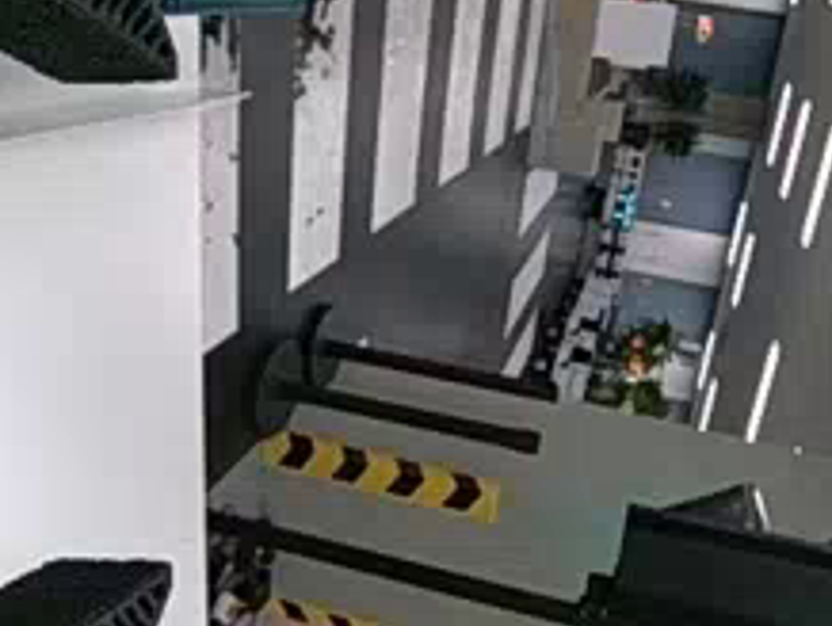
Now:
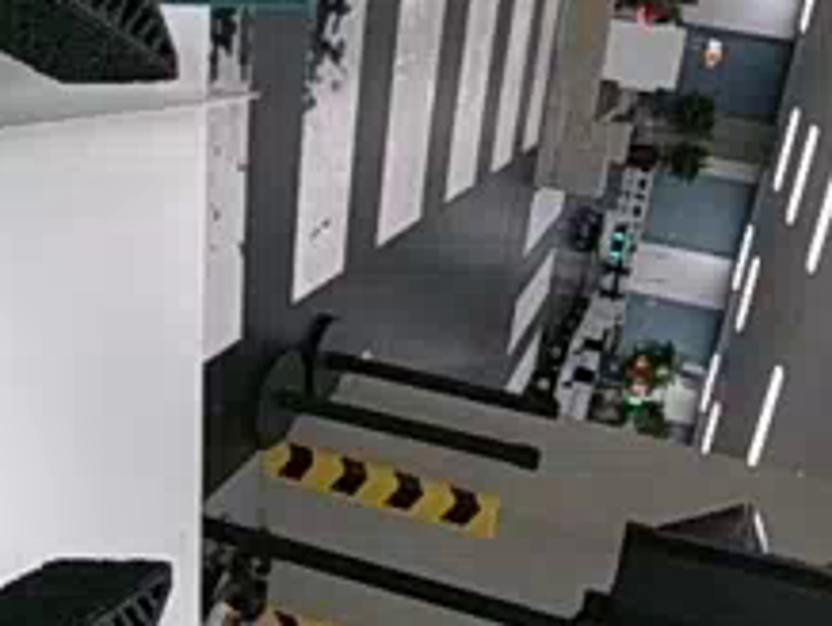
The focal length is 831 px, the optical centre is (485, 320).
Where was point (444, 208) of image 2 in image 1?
[437, 192]
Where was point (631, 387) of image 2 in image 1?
[628, 366]
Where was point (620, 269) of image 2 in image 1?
[614, 247]
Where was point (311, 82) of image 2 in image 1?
[300, 69]
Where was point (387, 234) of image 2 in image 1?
[382, 220]
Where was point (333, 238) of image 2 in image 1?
[328, 226]
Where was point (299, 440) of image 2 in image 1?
[299, 430]
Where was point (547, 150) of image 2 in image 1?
[539, 131]
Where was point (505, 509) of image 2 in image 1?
[506, 494]
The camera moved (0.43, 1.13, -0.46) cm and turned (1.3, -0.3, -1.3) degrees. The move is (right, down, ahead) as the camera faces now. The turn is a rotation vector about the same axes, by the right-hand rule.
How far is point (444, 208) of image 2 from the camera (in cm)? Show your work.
Same point in image 1: (437, 192)
Lens distortion: small
Corrected for the turn = (437, 192) rotated by (-1.3, 0.3, 1.3) degrees = (444, 210)
Parallax in y = 210 - 208 = 2 px, too small to triangulate
Estimated depth ≈ 425.6 cm
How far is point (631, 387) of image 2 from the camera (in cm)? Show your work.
Same point in image 1: (628, 366)
Lens distortion: small
Corrected for the turn = (628, 366) rotated by (-1.3, 0.3, 1.3) degrees = (631, 388)
Parallax in y = 388 - 387 = 1 px, too small to triangulate
Estimated depth ≈ 1214.5 cm
